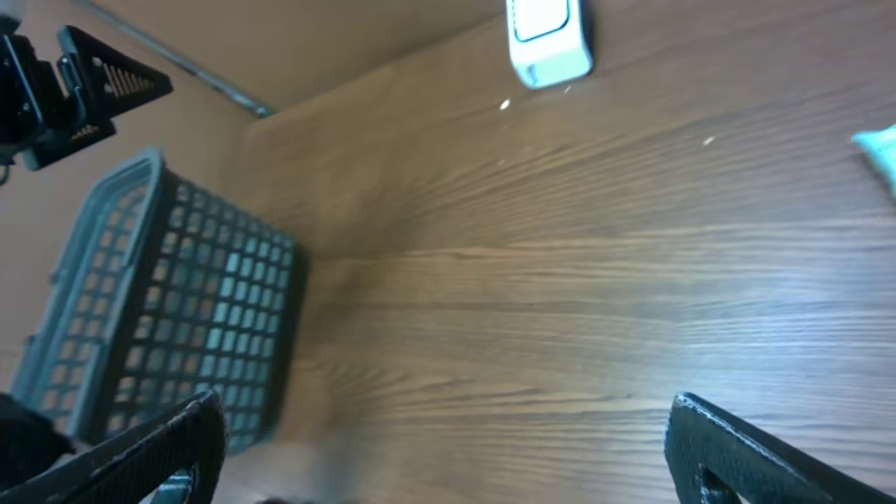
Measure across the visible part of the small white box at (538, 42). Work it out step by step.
Real size ≈ 9.2 cm
Edges: (510, 45), (586, 38)
Apparent size = √((586 − 510)² + (45 − 38)²) = 76 px
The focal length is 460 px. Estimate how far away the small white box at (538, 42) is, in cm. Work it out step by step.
Distance = focal length × real size ÷ apparent size = 460 × 9.2 ÷ 76 = 55.7 cm
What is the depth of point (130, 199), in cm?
66.9
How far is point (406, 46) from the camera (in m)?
0.802
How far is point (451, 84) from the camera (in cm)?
71.0
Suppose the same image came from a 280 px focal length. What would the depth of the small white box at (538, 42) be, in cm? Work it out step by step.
Distance = focal length × real size ÷ apparent size = 280 × 9.2 ÷ 76 = 33.9 cm
